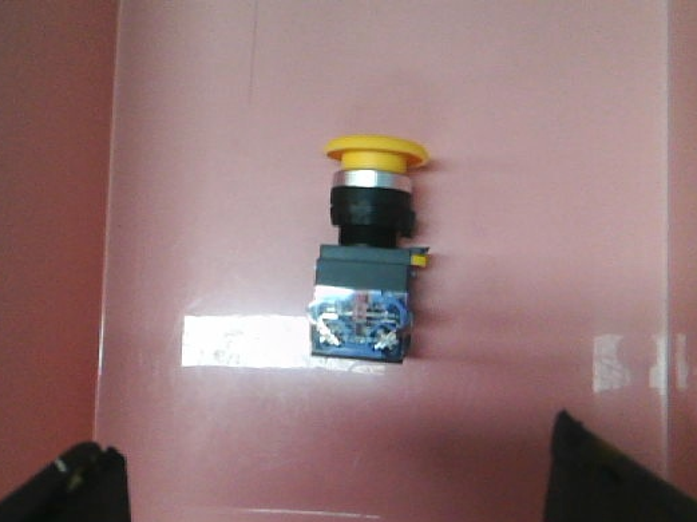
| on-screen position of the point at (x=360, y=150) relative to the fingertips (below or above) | above |
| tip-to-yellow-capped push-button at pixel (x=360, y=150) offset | 0 inches right, 2 inches up, 6 inches forward |
